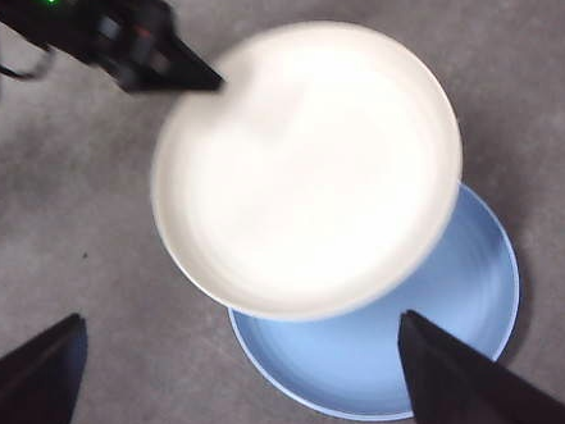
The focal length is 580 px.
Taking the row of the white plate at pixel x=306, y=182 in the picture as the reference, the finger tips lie below it.
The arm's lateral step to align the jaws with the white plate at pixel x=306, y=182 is 1.6 inches to the right.
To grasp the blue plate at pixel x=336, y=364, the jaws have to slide right.
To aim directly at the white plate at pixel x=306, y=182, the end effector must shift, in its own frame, down.
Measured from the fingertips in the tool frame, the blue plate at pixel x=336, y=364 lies 2.5 inches to the right, 7.2 inches down and 8.8 inches forward.
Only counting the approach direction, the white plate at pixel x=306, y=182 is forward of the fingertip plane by 9.6 inches.
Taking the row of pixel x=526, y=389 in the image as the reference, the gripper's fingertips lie above it.
